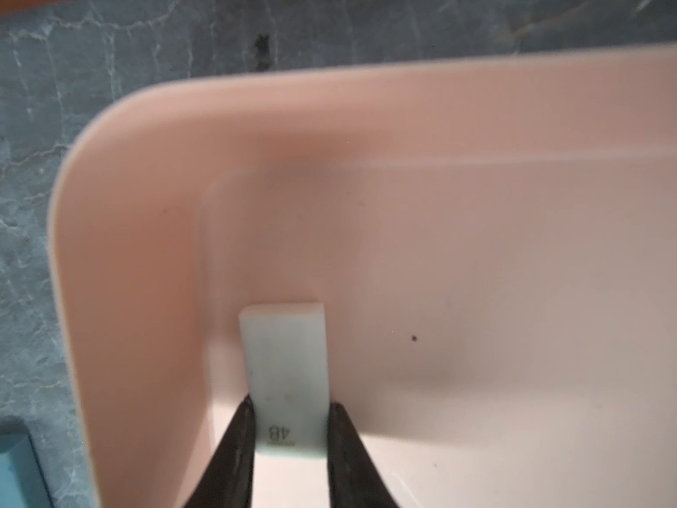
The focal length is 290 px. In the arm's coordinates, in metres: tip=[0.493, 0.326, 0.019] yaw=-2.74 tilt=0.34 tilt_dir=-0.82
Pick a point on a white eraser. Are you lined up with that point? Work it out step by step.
White eraser: at (285, 372)
Spot straight below the gripper: (298, 416)
Gap right in the picture: about -0.003 m
Gap up in the picture: about 0.020 m
Picture right, in the arm's axes = (cos(yaw), sin(yaw)) = (cos(-2.74), sin(-2.74)) = (-0.920, -0.391)
Picture up, in the arm's axes = (-sin(yaw), cos(yaw)) = (0.391, -0.920)
Move = gap right * picture right + gap up * picture up = -0.003 * (-0.920, -0.391) + 0.020 * (0.391, -0.920) = (0.011, -0.017) m
Goal = tip + move = (0.493, 0.326) + (0.011, -0.017) = (0.504, 0.309) m
Length of the move = sqrt(0.011^2 + (-0.017)^2) = 0.02025 m
Lined up (within 0.02 m)? 0.02025 >= 0.02, so no
